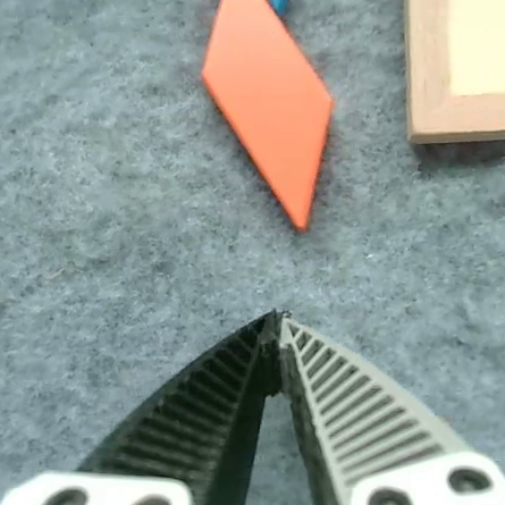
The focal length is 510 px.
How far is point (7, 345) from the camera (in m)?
0.139
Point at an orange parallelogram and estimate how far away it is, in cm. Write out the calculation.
Location: (270, 97)
Edge pixels: (233, 126), (315, 73)
Size in pixels = √((315 - 233)² + (126 - 73)²) = 98 px
Real size ≈ 2.5 cm
Distance from the camera = focal length · real size / size in pixels = 510 · 2.5 / 98 = 13.0 cm
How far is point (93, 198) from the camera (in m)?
0.140
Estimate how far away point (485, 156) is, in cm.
13.4
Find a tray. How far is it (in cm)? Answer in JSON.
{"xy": [427, 48], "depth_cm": 12.9}
